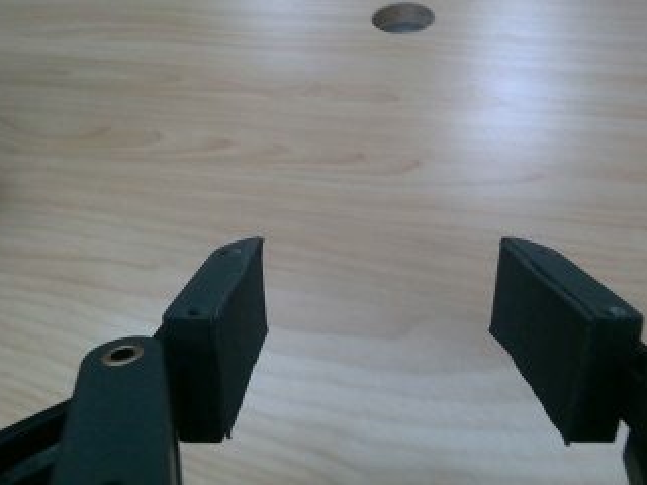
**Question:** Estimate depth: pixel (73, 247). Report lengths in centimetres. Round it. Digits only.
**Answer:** 24

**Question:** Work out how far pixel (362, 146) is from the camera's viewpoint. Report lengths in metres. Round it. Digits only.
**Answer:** 0.26

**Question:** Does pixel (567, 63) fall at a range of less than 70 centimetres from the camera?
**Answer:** Yes.

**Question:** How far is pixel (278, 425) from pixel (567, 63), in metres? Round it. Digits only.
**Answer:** 0.29

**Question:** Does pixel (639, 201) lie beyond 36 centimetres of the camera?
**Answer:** No.

